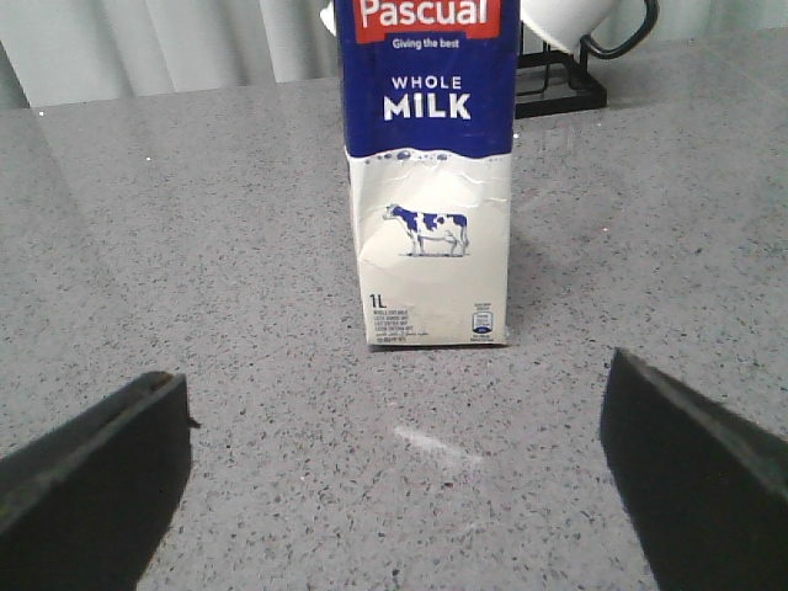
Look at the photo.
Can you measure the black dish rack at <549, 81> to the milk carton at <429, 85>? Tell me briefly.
The distance is about 39.9 centimetres.
